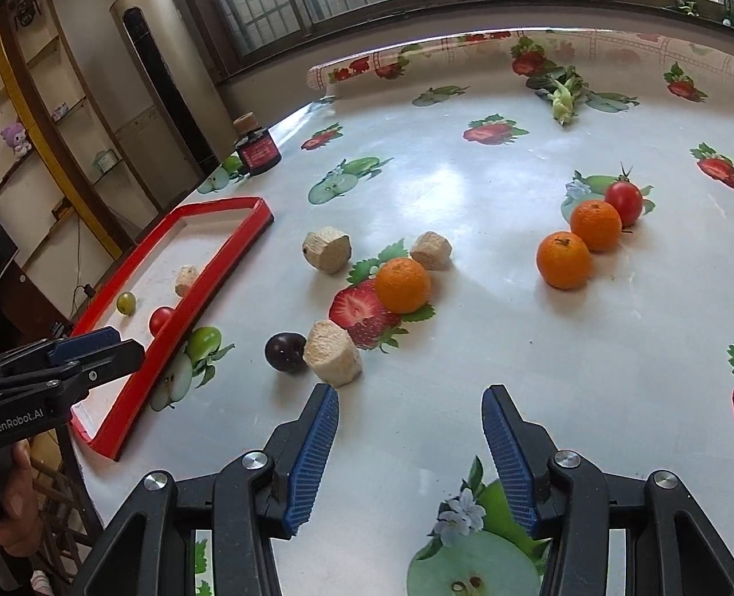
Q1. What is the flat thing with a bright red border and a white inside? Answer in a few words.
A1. A shallow tray

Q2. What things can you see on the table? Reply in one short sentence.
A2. There are orange citrus fruits, pale chunks, a dark round fruit, small red and green round fruits, a red-edged tray, a dark bottle and a green vegetable.

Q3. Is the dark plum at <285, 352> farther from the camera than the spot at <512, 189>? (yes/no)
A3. No.

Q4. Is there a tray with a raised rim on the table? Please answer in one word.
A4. Yes

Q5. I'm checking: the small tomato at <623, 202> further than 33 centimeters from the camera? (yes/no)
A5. No.

